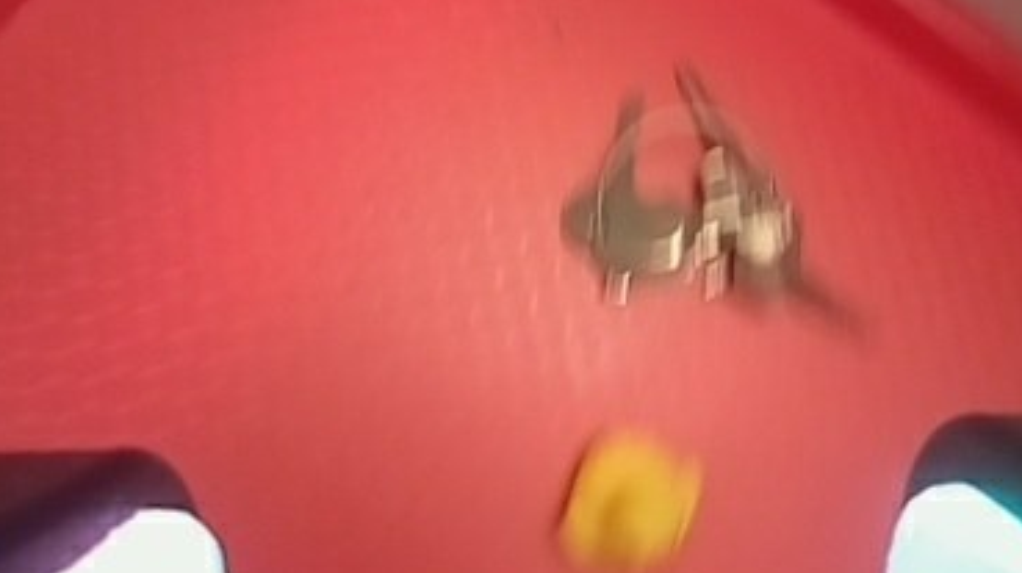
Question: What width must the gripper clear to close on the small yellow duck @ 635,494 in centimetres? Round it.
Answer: 3 cm.

